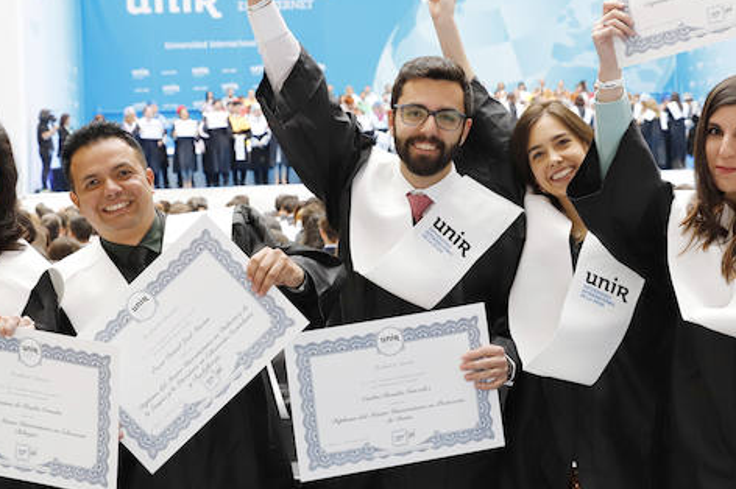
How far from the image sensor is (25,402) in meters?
2.42

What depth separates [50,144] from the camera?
13.4 m

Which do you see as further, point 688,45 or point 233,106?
point 233,106

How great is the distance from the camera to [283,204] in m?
9.06

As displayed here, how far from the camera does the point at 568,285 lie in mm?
2576

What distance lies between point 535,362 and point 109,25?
1670 centimetres

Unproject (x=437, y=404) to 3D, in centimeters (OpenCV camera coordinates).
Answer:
(16, 36, 251)

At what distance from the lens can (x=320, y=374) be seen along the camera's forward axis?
2.50 meters

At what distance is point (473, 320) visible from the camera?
2.49 metres

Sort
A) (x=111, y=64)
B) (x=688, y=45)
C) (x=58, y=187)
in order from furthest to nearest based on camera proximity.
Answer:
(x=111, y=64)
(x=58, y=187)
(x=688, y=45)

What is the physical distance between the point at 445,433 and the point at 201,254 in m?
0.68

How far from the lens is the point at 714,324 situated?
7.58ft

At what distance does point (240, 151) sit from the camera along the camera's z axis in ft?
49.7

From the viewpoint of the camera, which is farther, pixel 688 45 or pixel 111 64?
pixel 111 64

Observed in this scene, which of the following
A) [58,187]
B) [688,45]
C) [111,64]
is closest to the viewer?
[688,45]

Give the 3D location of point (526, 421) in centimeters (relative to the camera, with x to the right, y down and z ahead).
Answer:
(37, 41, 258)

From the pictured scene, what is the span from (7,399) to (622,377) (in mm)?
1376

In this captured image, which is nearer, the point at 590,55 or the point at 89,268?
the point at 89,268

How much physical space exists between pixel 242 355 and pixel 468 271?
56cm

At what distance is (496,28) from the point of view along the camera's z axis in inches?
733

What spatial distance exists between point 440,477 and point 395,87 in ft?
3.04

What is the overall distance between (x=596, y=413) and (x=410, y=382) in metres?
0.42

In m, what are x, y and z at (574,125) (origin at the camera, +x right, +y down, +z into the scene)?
(0.50, -0.29, 2.67)
